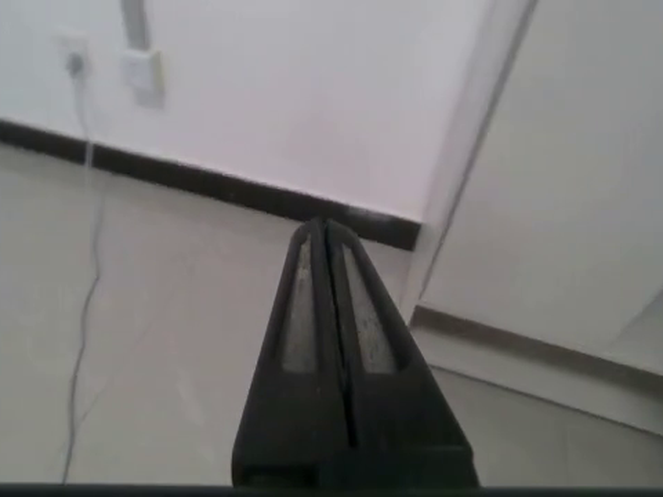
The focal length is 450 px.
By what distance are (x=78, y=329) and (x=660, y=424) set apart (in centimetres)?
80.7

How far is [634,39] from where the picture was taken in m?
0.338

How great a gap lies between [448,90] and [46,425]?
0.683 meters

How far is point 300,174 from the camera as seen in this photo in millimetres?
756

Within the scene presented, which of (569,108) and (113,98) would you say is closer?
(569,108)

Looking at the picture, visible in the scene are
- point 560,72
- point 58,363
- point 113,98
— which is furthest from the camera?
point 113,98

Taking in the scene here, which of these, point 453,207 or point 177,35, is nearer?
point 453,207

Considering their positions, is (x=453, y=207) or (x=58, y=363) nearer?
(x=453, y=207)

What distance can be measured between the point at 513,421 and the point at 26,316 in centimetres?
70.0

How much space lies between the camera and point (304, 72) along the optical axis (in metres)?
0.647

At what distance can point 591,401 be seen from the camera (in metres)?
0.626

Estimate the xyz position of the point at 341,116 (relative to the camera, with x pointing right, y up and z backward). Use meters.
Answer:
(0.013, 0.197, -0.677)

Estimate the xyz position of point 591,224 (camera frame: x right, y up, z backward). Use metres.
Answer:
(0.241, 0.022, -0.441)

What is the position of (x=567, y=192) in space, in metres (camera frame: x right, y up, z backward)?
(0.211, 0.050, -0.426)

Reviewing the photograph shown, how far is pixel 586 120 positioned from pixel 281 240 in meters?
0.485

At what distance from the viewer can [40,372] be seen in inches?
22.50

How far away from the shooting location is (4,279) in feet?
2.182

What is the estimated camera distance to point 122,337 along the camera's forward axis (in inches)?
24.24

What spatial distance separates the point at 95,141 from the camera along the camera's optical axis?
80.7cm

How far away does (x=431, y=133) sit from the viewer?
66.3cm

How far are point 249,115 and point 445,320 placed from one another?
436mm

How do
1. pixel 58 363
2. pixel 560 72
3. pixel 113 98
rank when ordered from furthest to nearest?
pixel 113 98
pixel 58 363
pixel 560 72

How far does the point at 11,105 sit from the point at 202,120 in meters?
0.412
